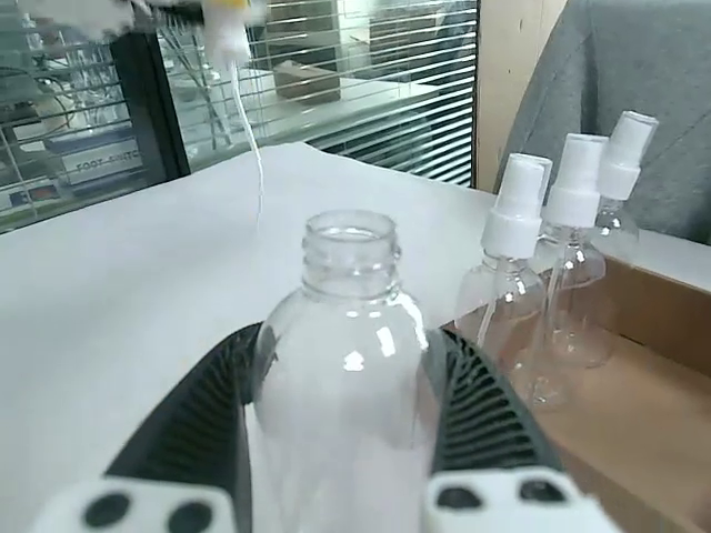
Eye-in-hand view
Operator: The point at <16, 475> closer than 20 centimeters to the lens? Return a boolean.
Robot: False
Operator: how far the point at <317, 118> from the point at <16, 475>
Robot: 77.1 centimeters.
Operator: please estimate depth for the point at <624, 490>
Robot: 18.6 centimeters.
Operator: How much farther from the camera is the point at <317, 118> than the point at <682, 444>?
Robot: 67.0 centimeters.
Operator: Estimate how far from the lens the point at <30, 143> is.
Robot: 68.1 centimeters.
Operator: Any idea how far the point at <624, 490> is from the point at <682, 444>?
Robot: 9.7 centimeters.
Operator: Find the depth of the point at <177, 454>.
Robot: 8.4 centimeters.
